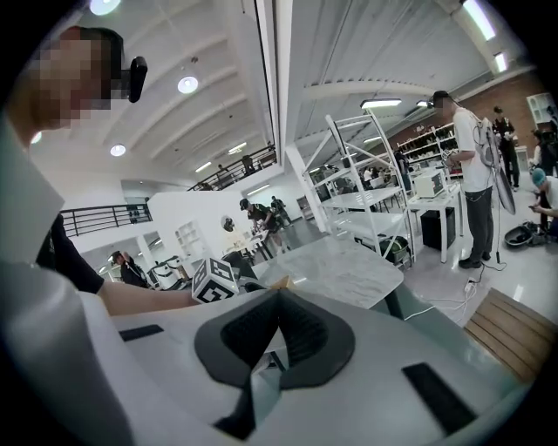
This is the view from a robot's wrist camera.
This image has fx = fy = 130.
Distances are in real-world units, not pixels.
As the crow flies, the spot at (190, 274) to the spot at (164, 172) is 19.1 ft.
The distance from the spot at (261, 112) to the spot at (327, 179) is 16.1 ft.
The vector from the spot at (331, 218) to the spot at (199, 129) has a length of 22.1 ft.
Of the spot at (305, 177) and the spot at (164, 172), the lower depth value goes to the spot at (305, 177).
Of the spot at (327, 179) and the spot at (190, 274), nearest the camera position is the spot at (327, 179).
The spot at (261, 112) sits 14.5 ft from the camera.
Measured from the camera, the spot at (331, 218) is 9.7 ft away.
